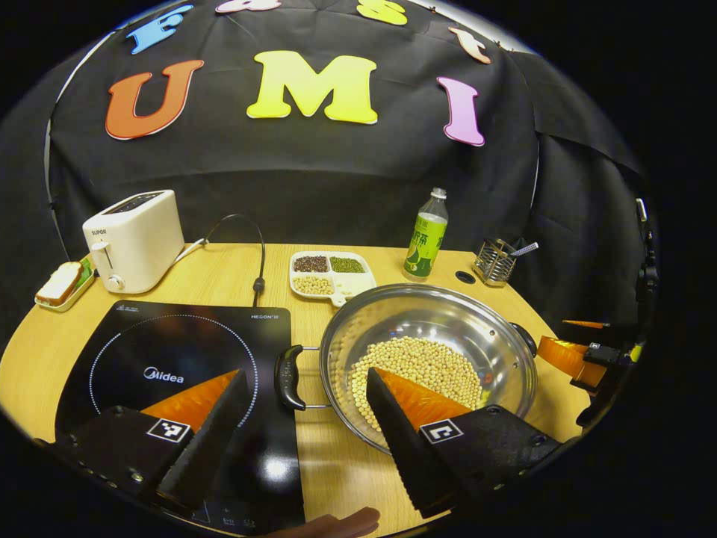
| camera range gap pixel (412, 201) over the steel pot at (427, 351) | 36.6 centimeters |
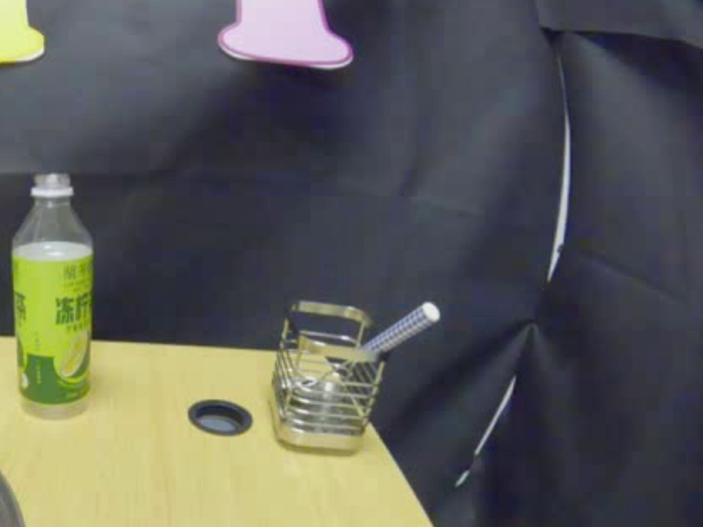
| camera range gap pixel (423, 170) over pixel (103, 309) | 12.5 centimeters |
